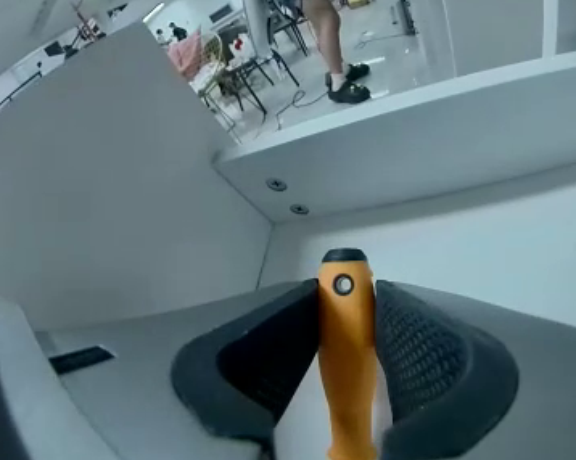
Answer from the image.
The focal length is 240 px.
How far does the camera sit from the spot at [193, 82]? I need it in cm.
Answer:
151 cm
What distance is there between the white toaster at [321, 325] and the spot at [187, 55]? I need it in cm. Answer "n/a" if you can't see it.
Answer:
n/a
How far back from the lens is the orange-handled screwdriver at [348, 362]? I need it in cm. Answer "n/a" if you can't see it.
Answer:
11 cm
